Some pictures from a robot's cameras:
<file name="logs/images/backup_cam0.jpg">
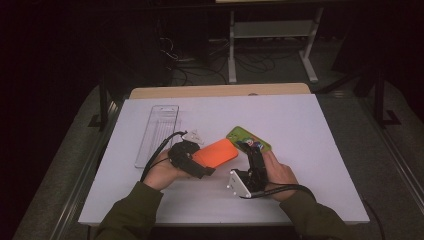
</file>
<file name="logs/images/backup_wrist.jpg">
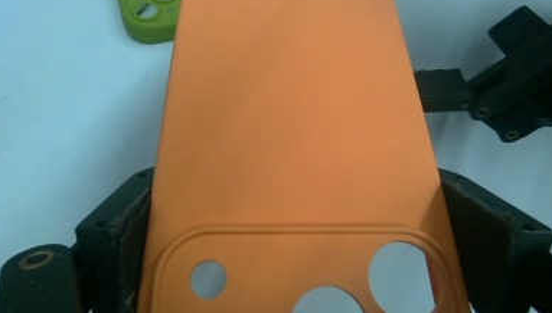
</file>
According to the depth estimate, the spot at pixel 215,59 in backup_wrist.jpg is 89 millimetres from the camera.
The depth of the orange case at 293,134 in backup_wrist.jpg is 81 millimetres.
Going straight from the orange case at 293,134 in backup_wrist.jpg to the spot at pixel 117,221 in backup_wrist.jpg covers 45 millimetres.
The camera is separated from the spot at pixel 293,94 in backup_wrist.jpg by 87 millimetres.
